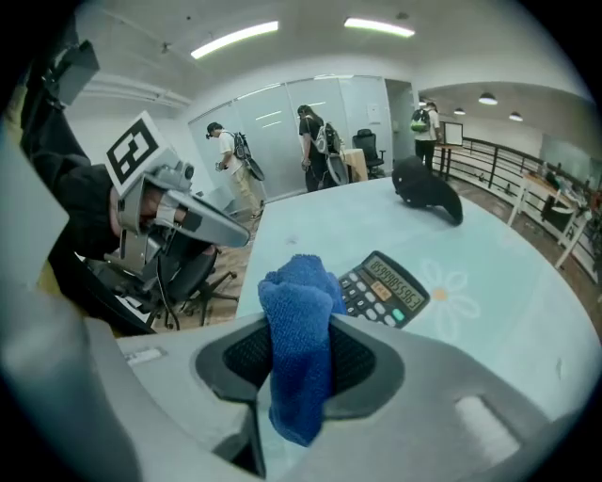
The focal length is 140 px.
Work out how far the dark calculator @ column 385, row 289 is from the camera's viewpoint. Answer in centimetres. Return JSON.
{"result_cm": 17.1}

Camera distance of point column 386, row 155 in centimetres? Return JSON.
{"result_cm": 274.8}

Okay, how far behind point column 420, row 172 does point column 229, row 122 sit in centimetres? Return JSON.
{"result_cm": 175.2}

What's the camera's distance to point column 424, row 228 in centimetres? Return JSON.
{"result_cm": 28.3}

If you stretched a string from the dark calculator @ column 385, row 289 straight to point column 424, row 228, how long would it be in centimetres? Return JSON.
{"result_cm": 23.9}

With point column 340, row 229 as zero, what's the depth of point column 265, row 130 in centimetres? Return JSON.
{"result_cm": 186.4}

